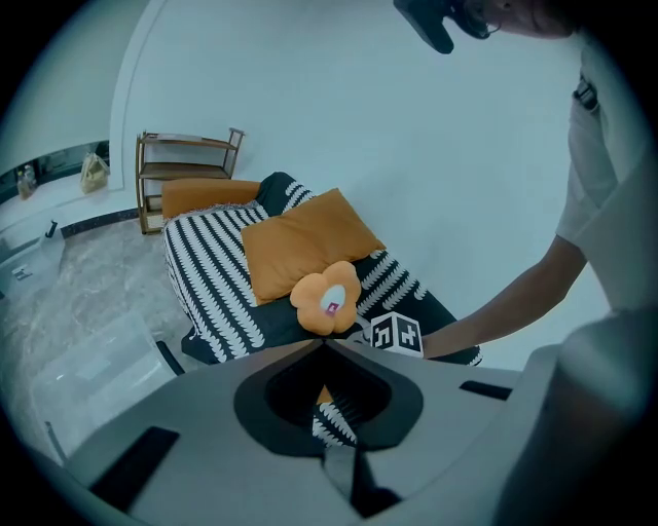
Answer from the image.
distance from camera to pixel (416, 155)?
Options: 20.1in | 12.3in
20.1in
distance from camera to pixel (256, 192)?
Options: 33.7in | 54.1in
33.7in
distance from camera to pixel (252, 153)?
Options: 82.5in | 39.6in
39.6in
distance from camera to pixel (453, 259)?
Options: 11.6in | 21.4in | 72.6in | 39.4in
21.4in
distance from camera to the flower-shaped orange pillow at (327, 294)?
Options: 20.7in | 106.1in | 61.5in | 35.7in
20.7in
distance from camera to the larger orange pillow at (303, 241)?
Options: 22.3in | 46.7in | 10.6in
22.3in
